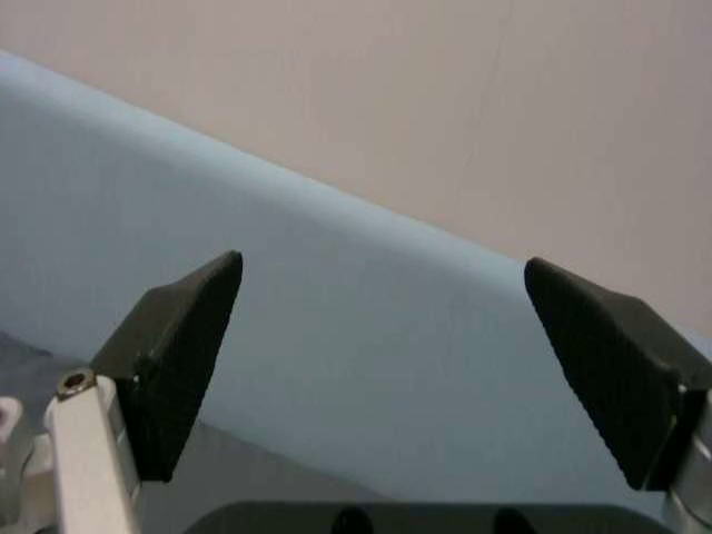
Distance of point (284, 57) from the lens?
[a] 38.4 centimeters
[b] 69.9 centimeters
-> b
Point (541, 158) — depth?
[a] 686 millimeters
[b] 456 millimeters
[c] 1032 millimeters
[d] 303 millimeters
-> a
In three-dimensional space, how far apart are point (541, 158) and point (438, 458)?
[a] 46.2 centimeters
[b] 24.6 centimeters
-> a
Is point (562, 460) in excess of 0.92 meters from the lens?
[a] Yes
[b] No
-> b
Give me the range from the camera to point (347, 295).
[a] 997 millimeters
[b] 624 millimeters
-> b
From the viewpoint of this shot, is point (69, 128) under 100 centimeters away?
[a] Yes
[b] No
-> a
